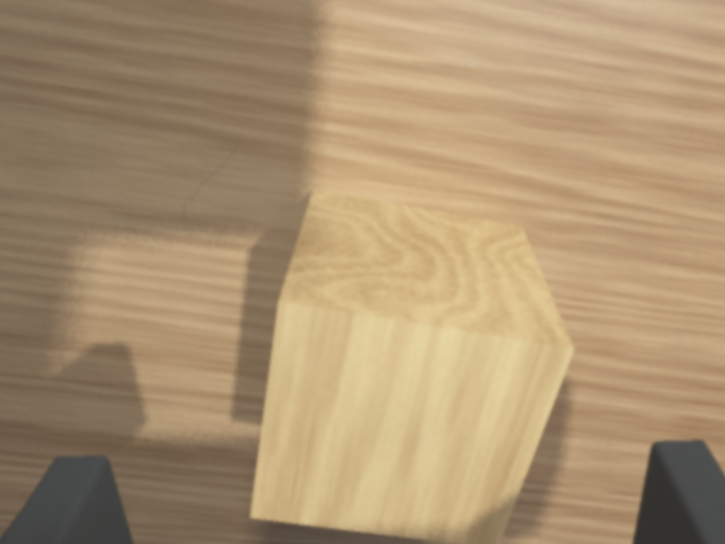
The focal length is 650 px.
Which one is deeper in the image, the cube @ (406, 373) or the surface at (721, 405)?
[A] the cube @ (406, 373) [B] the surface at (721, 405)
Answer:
B
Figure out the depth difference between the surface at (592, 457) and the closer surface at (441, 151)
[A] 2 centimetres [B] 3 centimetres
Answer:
B
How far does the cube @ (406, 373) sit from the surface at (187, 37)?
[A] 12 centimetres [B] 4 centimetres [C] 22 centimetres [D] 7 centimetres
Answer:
D
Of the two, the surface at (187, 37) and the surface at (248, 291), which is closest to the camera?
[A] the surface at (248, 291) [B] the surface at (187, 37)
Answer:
B
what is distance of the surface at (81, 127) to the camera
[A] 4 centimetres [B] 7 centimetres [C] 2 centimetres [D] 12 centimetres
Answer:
D
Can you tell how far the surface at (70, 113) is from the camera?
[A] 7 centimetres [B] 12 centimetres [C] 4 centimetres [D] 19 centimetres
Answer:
B
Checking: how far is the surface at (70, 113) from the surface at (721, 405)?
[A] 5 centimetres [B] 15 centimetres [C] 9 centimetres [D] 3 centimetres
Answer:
B
